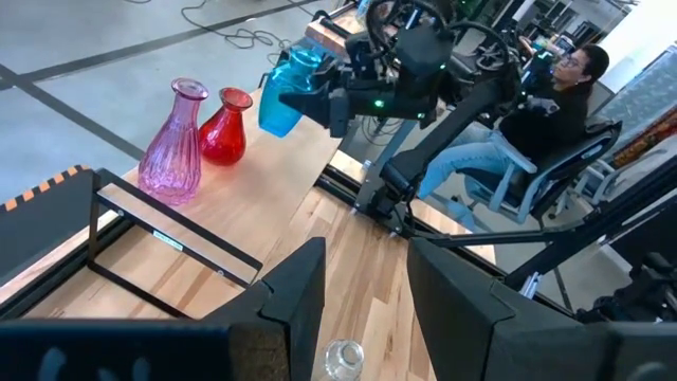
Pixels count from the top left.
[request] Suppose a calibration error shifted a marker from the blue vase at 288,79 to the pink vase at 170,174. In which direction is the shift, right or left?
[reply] left
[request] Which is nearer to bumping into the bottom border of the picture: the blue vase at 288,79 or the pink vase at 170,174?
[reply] the pink vase
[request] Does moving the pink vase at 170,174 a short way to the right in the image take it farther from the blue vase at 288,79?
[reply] no
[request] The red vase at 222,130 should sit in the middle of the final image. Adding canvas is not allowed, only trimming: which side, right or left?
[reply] right
